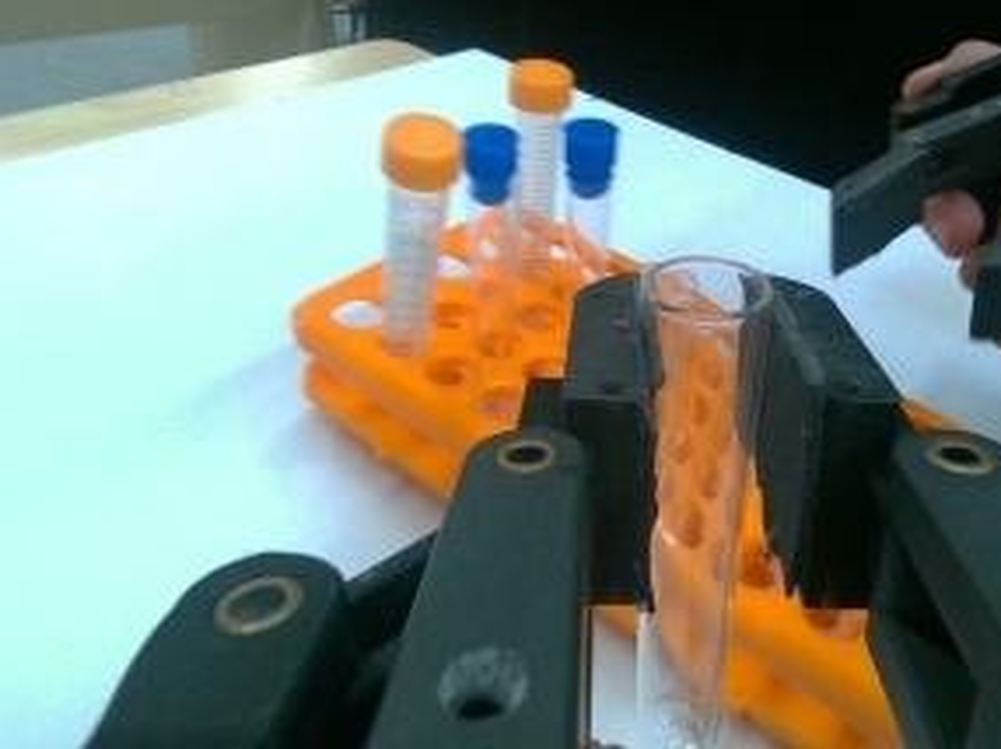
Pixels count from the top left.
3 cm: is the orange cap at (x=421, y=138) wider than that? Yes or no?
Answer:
No
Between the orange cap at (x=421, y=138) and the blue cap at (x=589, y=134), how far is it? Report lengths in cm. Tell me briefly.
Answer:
Roughly 4.7 cm in a straight line.
